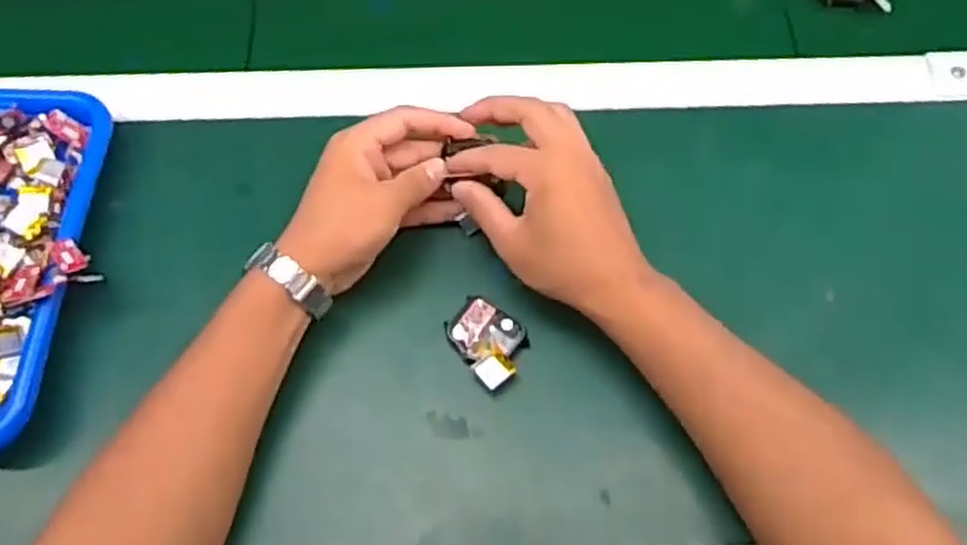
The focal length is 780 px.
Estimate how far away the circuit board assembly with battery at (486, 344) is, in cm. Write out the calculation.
Opposite edges: (456, 313), (516, 374)
True size ≈ 5.3 cm
Size in the image = √((516 − 456)² + (374 − 313)²) = 86 px
Distance from the camera = focal length × true size / size in the image = 780 × 5.3 / 86 = 48.1 cm
